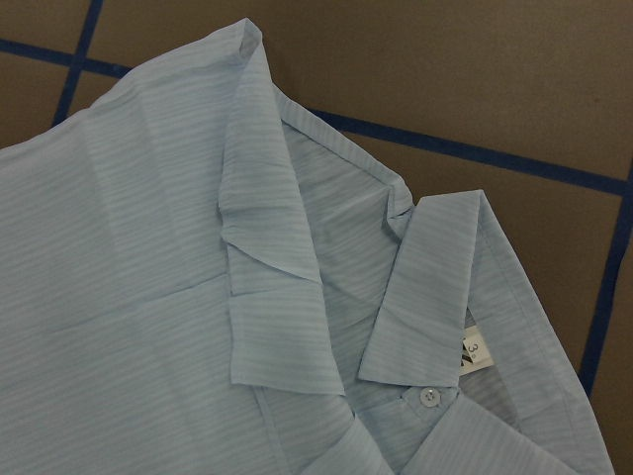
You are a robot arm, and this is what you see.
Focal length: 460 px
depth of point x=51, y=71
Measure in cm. The camera is 33.7 cm from point x=51, y=71.
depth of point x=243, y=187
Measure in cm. The camera is 31.0 cm from point x=243, y=187.
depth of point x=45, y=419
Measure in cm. The camera is 30.7 cm from point x=45, y=419.
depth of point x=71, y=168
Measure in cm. The camera is 32.4 cm from point x=71, y=168.
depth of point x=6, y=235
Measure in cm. The camera is 32.5 cm from point x=6, y=235.
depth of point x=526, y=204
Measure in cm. The camera is 29.0 cm from point x=526, y=204.
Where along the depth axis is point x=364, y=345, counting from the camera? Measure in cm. Looks like 29.0 cm.
